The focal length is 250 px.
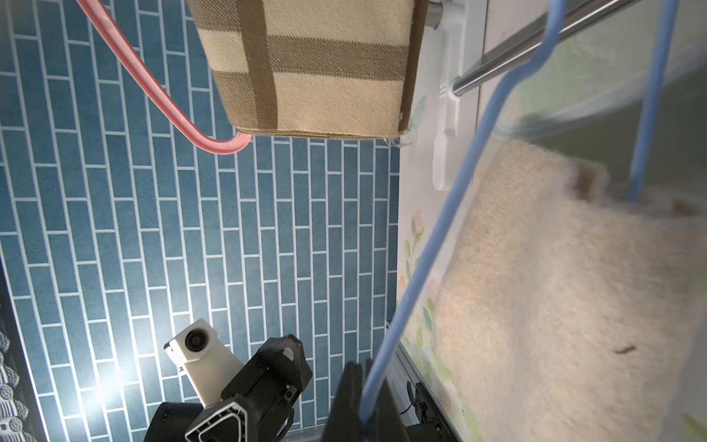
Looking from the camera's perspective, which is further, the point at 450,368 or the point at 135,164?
the point at 135,164

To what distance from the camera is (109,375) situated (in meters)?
0.58

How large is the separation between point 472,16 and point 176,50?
0.56m

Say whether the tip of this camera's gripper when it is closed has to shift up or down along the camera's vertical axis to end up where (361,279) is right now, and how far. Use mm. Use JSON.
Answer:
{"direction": "down", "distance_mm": 79}

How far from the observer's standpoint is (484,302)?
0.20 metres

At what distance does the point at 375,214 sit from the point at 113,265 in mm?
605

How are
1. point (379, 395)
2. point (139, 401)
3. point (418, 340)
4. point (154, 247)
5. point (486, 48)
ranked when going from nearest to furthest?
1. point (379, 395)
2. point (486, 48)
3. point (418, 340)
4. point (154, 247)
5. point (139, 401)

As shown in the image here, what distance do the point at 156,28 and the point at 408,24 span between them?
55.2cm

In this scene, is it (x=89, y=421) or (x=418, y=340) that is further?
(x=89, y=421)

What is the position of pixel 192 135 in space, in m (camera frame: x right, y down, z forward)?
(-0.199, -0.105, 0.299)

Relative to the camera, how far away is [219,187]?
56.6 centimetres

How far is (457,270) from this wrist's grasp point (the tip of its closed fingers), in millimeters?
159

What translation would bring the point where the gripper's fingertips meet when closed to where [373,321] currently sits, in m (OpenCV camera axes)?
(0.047, 0.196, 0.613)

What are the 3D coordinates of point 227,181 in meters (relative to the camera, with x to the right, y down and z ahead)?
(-0.297, -0.102, 0.568)

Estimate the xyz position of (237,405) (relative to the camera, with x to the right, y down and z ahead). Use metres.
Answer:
(-0.086, 0.119, 0.179)

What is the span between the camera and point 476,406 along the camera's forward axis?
20.7cm

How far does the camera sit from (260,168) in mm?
580

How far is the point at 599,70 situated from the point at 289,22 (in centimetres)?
25.7

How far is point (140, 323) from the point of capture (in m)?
0.57

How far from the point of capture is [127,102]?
50.3 centimetres

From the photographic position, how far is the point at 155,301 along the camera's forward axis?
57.3 centimetres

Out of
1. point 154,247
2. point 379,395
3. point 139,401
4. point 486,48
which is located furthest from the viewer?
point 139,401

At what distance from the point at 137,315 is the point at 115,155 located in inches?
13.01

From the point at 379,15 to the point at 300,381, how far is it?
1.088 feet

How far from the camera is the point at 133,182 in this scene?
0.53 meters

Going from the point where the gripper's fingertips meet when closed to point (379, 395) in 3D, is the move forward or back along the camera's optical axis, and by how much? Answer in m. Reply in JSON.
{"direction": "back", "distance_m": 0.022}

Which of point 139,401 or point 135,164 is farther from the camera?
point 139,401
